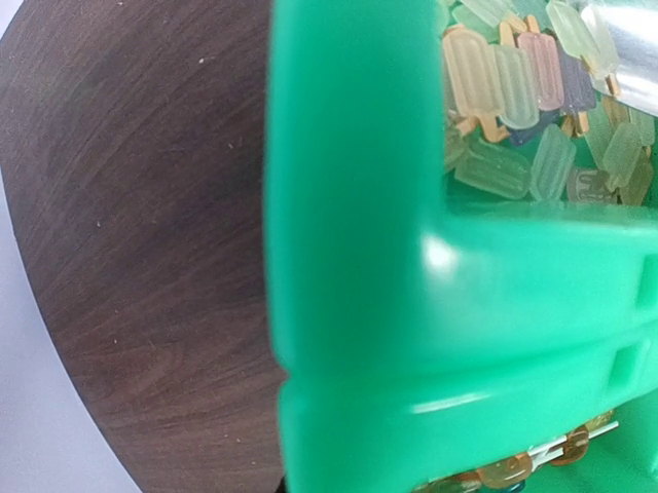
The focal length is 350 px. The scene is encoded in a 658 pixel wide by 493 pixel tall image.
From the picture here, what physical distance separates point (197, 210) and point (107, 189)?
3.25 inches

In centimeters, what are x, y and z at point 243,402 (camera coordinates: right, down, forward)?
(-5.7, 8.7, 19.1)

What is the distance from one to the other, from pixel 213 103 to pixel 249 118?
0.083 ft

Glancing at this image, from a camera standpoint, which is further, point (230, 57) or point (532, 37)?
point (230, 57)

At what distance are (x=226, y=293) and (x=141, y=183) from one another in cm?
8.7

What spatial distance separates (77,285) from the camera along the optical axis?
8.63 inches

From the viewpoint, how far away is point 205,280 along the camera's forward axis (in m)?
0.18

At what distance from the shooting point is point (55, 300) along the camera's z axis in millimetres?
235

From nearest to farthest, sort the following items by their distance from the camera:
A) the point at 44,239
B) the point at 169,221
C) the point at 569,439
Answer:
the point at 569,439 → the point at 169,221 → the point at 44,239

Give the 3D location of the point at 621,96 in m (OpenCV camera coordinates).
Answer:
(0.104, -0.059, 0.088)

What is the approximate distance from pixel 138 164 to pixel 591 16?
0.24 metres

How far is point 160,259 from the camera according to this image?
0.619 feet

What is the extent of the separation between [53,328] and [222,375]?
0.20 m

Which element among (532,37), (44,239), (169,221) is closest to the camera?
(532,37)

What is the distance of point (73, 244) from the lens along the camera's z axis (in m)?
0.21

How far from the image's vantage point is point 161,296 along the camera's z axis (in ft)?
0.63

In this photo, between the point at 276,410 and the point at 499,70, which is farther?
the point at 276,410

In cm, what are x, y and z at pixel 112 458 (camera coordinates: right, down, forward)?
(-22.3, 20.1, 25.4)

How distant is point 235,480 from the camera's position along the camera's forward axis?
20.8 cm

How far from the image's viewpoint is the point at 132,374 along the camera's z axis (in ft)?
0.71

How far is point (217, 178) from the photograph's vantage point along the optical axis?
0.17m

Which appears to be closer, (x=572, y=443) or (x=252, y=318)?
(x=572, y=443)

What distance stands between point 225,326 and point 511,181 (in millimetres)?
158
